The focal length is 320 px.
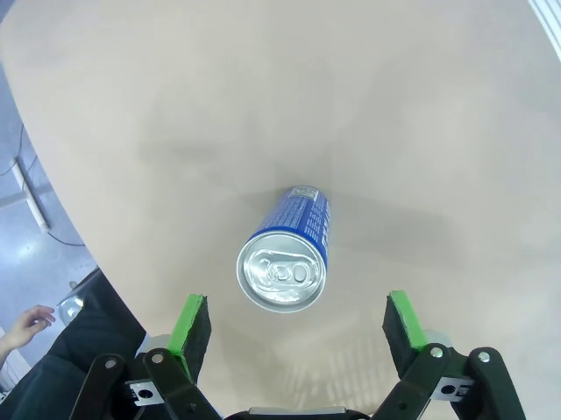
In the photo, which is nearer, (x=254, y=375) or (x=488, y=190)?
(x=488, y=190)

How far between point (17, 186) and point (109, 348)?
1549mm

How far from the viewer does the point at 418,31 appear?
9.34 inches

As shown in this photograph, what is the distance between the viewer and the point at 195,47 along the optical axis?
0.28 metres

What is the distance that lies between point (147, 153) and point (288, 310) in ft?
0.75

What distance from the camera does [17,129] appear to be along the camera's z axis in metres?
1.33

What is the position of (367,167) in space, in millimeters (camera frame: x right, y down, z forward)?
(80, -44, 280)

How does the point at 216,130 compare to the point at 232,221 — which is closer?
the point at 216,130

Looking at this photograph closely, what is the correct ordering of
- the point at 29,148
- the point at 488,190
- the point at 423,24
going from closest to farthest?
1. the point at 423,24
2. the point at 488,190
3. the point at 29,148

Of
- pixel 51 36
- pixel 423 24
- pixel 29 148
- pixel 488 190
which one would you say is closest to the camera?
pixel 423 24

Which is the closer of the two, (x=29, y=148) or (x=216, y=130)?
(x=216, y=130)

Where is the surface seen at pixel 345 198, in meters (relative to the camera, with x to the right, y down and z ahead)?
(0.061, -0.016, 0.291)

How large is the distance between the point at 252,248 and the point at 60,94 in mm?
341

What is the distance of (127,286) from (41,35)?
371mm

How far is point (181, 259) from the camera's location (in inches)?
13.37

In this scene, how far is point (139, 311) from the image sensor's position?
37.4cm

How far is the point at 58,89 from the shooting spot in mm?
312

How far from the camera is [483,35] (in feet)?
0.73

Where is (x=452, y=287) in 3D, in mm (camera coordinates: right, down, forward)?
(182, 76, 296)

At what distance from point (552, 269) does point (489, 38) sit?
0.27 metres

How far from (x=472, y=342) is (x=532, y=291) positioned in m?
0.10

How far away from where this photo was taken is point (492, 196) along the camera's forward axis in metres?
0.26

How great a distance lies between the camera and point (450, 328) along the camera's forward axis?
0.31 m
